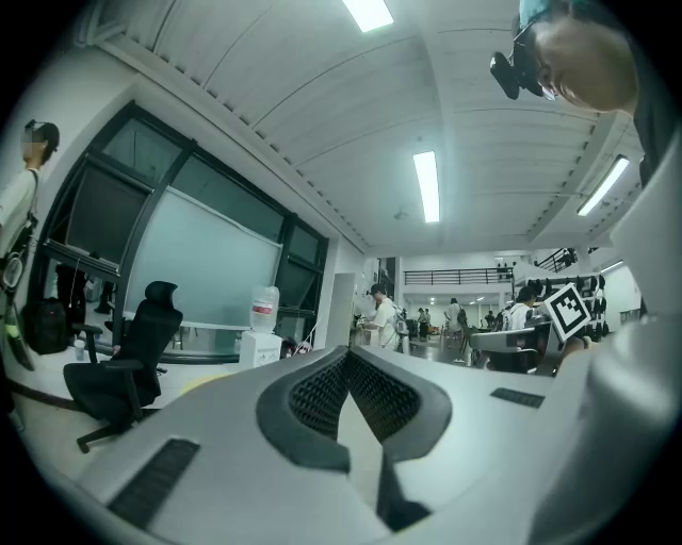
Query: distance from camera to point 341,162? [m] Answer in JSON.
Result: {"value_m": 1.72}
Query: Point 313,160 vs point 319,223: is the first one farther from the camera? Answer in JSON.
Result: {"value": false}
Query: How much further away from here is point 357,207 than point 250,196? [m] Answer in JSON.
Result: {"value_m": 0.65}
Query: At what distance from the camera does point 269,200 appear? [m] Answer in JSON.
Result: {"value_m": 2.03}
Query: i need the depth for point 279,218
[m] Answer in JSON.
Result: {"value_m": 2.32}
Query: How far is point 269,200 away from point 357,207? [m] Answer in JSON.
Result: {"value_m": 1.36}
